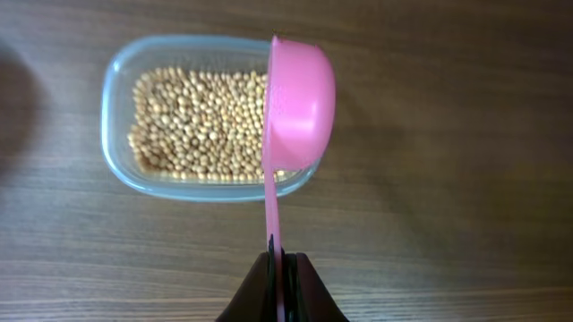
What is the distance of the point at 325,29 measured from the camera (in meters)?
0.303

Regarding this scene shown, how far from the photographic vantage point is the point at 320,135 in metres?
0.140

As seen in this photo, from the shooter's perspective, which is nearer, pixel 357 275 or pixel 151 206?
pixel 151 206

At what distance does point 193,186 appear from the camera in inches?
8.26

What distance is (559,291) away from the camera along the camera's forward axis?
1.062 ft

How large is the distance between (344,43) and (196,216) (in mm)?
232

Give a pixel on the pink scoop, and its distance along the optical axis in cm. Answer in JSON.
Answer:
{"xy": [299, 98], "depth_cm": 13.3}

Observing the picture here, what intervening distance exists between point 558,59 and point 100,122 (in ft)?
1.666

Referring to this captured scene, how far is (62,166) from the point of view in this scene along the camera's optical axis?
263 mm

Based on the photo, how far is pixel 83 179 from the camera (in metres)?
0.265

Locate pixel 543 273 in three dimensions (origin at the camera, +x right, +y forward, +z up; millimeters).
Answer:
(291, 322, -126)

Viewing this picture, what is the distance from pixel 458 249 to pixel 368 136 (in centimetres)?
15.7

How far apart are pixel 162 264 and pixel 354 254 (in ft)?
0.616

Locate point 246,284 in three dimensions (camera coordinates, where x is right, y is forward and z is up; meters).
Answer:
(-0.009, 0.070, -0.030)

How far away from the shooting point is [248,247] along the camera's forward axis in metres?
0.282

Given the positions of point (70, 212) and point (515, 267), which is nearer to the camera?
point (70, 212)

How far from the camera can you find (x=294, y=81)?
13.2 cm
